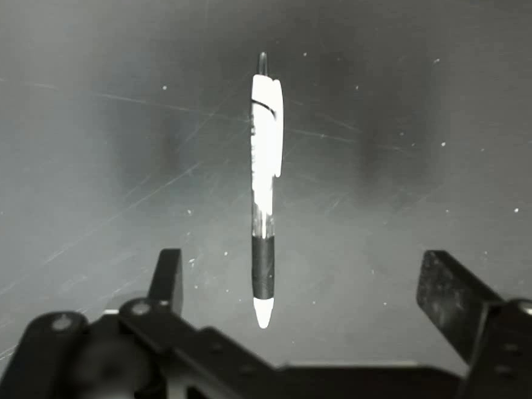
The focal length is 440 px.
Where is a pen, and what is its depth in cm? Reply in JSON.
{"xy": [265, 91], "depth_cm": 19.8}
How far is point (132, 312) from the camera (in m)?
0.11
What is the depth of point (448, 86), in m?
0.21
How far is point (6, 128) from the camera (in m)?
0.21
